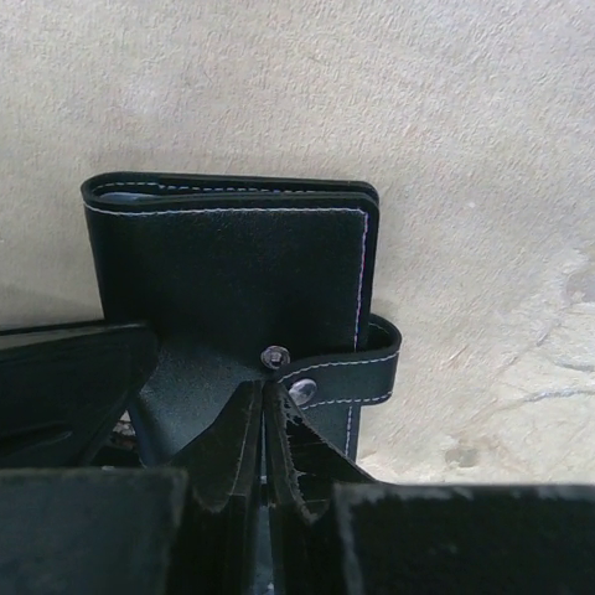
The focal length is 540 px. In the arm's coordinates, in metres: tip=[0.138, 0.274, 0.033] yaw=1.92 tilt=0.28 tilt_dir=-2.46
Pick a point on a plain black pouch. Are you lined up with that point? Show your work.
Plain black pouch: pixel (233, 257)
Spot straight below the gripper: (269, 364)
Gap right in the image ≈ -0.009 m
Gap up in the image ≈ 0.035 m
Image right, in the arm's axes = (cos(yaw), sin(yaw)) = (cos(1.92), sin(1.92)) = (-0.342, 0.940)
Image up, in the arm's axes = (-sin(yaw), cos(yaw)) = (-0.940, -0.342)
Move = gap right × image right + gap up × image up = -0.009 × (-0.342, 0.940) + 0.035 × (-0.940, -0.342) = (-0.030, -0.020) m
New position = tip + move = (0.138, 0.274) + (-0.030, -0.020) = (0.108, 0.254) m
Length of the move = √((-0.030)² + (-0.020)²) = 0.036 m
Lined up (within 0.02 m)? 0.036 ≥ 0.02, so no
